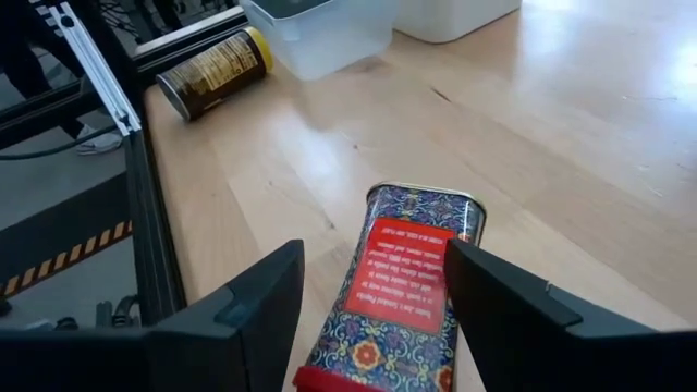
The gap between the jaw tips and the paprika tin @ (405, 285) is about 1.2cm.
